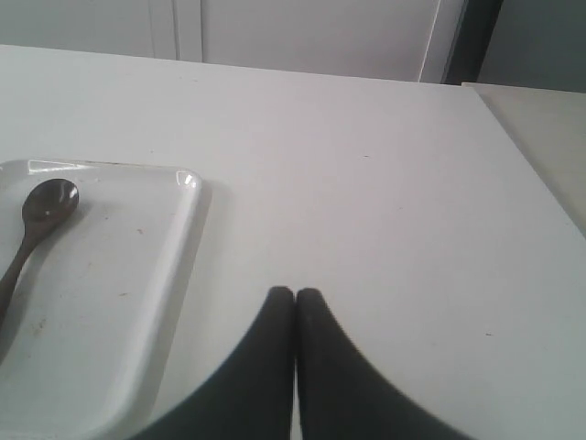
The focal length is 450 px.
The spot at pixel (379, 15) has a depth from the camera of 78.9 centimetres.
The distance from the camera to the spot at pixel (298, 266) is 36.8 centimetres.
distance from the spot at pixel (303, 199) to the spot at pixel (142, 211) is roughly 15.2 centimetres
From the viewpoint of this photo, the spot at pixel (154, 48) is 84.1 centimetres away.
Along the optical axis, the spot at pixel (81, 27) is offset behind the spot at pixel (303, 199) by 37.7 centimetres.
